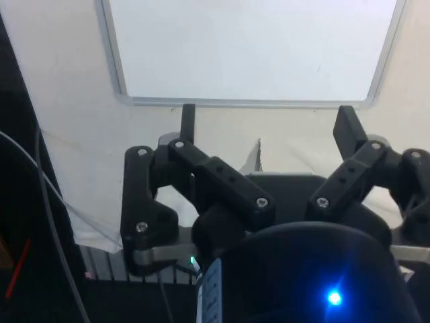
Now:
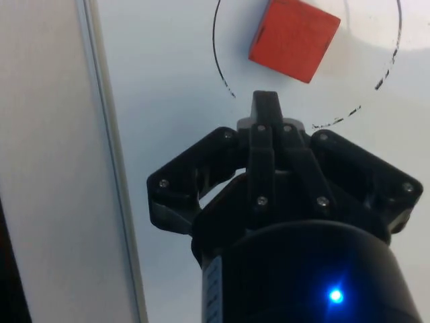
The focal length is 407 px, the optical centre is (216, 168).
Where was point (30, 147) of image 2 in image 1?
out of view
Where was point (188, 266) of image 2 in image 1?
out of view
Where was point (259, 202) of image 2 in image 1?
moved
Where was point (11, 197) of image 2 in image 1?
out of view
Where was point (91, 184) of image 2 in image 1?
out of view
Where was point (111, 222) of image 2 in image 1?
out of view
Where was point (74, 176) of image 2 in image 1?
out of view
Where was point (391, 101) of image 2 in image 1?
out of view
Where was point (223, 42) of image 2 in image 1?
out of view
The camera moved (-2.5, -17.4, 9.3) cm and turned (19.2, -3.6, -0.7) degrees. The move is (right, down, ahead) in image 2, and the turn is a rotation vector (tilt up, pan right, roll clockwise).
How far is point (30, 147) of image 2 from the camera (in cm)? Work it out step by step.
Same point in image 1: out of view, so can't triangulate
Depth by eye: about 41.5 cm
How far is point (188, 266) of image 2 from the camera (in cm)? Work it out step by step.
Same point in image 1: out of view, so can't triangulate
Depth by eye: about 46.3 cm
